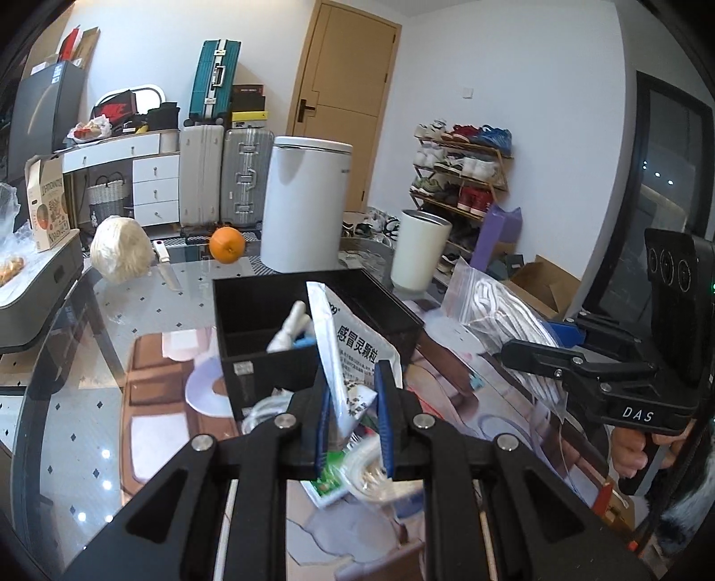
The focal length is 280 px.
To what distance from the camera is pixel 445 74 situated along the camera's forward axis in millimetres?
1585

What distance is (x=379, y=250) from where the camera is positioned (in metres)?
0.63

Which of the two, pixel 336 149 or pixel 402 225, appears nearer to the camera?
pixel 336 149

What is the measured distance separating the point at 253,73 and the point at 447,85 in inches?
60.99

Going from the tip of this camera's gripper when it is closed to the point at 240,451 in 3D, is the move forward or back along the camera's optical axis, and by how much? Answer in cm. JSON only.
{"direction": "back", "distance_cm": 6.3}

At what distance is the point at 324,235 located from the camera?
1.459ft

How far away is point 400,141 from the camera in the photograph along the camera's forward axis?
7.219 feet

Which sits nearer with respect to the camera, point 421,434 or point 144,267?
point 421,434

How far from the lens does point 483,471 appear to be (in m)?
0.06

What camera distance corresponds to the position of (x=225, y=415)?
19.9 centimetres

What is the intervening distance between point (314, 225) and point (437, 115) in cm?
203.9

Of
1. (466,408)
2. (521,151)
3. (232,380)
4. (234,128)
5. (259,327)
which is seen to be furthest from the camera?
(234,128)

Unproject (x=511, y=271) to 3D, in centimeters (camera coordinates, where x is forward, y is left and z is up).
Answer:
(131.2, -83.7, 13.5)

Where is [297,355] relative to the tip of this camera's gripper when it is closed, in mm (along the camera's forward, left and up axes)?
(61, 42, -8)

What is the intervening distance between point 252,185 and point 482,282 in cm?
186.5

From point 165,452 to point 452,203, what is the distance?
70.99 inches

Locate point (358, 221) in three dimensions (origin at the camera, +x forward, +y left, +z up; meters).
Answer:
(2.477, -0.024, 0.699)

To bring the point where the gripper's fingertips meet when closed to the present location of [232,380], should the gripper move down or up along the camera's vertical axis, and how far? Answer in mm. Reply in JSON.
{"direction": "down", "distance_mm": 24}

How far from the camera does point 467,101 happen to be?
151.8 cm

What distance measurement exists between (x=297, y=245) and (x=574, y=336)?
0.40 m

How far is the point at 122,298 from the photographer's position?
0.29 meters

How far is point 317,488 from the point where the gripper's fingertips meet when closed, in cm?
10.6

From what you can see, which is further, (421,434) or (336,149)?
(336,149)

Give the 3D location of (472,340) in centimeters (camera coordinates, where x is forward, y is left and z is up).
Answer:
(36.6, -16.6, -6.3)

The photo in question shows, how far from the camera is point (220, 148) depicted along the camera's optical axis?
1.44 metres

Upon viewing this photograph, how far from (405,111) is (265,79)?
126.9cm

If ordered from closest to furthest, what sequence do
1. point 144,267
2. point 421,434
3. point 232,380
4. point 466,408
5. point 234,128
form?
point 421,434 → point 232,380 → point 466,408 → point 144,267 → point 234,128
